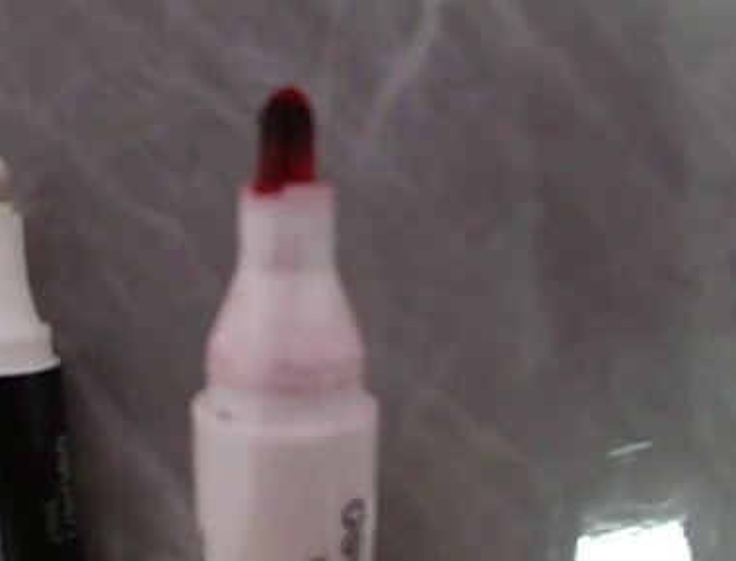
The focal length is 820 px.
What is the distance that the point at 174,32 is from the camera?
3.95 inches

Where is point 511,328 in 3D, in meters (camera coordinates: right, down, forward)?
(0.018, 0.006, 0.103)

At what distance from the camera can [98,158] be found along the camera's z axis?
0.102 meters

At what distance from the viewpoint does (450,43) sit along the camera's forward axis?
0.099m

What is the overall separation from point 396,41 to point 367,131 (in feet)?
0.039

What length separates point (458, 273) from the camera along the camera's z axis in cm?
10.2

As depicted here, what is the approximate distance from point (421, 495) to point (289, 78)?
0.186 ft

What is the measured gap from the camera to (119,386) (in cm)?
10.6

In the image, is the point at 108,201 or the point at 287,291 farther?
the point at 108,201

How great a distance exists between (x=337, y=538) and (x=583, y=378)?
5.2cm

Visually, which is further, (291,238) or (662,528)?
(662,528)

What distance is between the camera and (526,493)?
105 millimetres

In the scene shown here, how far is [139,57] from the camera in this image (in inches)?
3.97

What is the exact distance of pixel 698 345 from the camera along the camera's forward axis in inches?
4.03

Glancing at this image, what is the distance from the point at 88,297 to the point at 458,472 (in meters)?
0.054

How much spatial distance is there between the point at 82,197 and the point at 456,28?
53 millimetres

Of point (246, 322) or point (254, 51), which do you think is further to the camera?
point (254, 51)

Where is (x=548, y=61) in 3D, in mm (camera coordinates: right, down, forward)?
(23, -27, 99)

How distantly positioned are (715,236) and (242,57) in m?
0.066

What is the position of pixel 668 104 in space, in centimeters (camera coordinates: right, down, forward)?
(3.9, -2.2, 9.9)

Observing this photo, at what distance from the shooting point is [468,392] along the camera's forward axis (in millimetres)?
104
